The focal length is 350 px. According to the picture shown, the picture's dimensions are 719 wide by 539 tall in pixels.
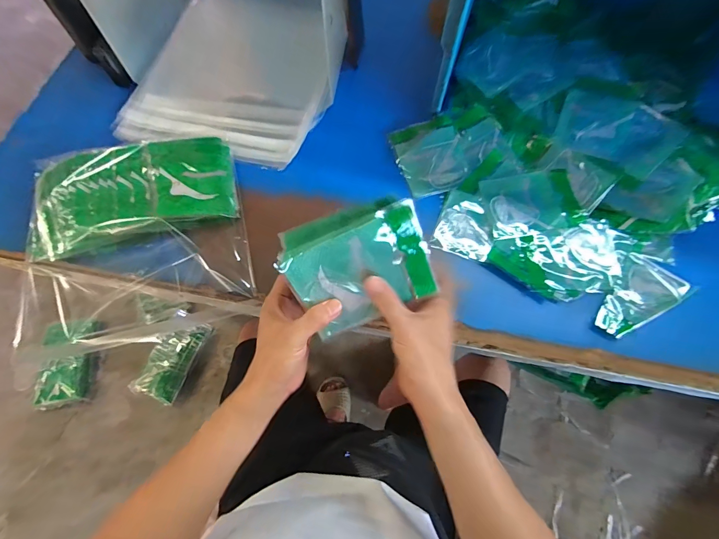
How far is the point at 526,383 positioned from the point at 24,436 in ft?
5.267

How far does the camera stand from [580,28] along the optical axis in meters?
0.633

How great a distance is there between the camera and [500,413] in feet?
2.152

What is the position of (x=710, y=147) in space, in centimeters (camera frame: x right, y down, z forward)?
(55.2, -19.2, 54.8)

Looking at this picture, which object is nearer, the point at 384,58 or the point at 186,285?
the point at 186,285

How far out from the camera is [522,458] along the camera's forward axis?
1005mm

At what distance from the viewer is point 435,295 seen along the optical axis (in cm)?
37.7

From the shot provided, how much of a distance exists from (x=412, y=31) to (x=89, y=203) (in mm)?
645

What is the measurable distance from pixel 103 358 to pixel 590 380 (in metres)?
1.456

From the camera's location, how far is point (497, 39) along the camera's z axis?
611 mm

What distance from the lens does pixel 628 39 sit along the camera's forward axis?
620mm

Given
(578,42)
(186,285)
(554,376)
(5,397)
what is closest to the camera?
(186,285)

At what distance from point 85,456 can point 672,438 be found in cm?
180.2

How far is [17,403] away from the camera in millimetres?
1155

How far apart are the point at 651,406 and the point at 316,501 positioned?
1138 millimetres

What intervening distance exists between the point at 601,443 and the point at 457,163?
43.21 inches

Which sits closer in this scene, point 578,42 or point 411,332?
point 411,332

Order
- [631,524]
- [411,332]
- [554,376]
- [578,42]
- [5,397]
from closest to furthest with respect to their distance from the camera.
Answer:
[411,332], [578,42], [554,376], [631,524], [5,397]

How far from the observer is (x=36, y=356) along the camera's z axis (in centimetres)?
115.9

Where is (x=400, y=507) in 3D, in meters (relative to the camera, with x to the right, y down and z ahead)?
(0.053, 0.307, 0.450)

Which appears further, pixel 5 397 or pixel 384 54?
pixel 5 397

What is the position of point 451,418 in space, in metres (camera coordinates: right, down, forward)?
(0.085, 0.138, 0.321)

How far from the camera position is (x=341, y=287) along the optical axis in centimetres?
35.6
